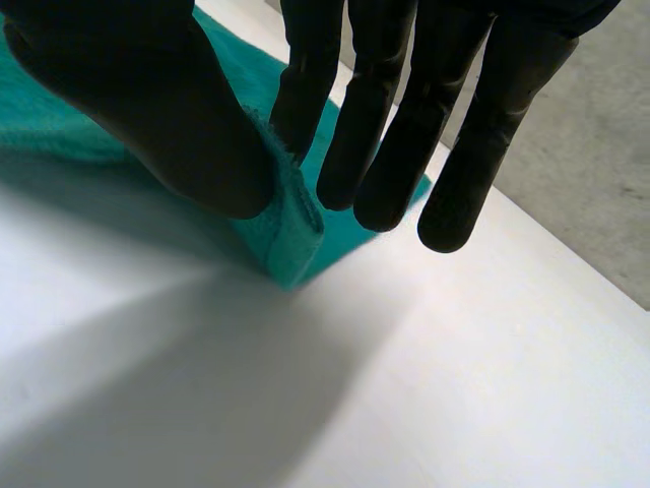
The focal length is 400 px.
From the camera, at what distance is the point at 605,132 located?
21.42 inches

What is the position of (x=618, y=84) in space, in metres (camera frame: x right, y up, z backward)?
(0.393, 0.206, -0.524)

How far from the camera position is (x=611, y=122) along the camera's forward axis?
538mm

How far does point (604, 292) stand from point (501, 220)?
6.23 inches

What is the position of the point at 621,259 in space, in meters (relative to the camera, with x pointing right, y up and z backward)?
(0.432, -0.028, -0.572)

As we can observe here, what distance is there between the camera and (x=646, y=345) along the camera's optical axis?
444mm

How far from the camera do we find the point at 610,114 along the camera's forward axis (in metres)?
0.536

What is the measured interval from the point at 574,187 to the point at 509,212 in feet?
0.362

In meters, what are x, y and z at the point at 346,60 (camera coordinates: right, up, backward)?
(0.045, 0.321, -0.710)

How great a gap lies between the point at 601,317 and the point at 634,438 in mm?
175

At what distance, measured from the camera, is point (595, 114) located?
0.545m

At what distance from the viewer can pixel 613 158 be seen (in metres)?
0.546

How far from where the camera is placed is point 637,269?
564 millimetres

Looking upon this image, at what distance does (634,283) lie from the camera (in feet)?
1.868

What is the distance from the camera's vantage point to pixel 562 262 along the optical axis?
514mm

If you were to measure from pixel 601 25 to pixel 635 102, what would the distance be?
10.9 centimetres

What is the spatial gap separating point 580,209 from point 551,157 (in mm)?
88
